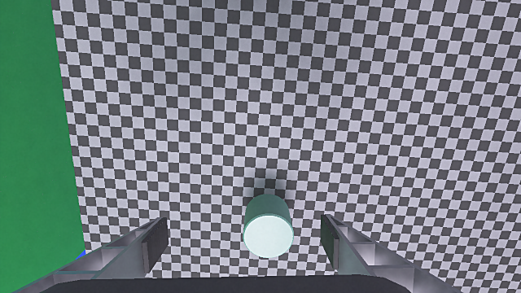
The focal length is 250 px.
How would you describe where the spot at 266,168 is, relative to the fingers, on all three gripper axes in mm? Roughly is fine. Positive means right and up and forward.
+14, +17, +72
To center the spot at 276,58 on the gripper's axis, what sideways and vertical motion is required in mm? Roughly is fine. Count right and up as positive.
+21, +104
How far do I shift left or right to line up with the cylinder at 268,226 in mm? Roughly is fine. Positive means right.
+15
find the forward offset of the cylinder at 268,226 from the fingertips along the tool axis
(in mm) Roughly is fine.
42
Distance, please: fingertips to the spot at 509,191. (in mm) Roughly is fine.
235
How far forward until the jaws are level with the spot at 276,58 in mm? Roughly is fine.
62
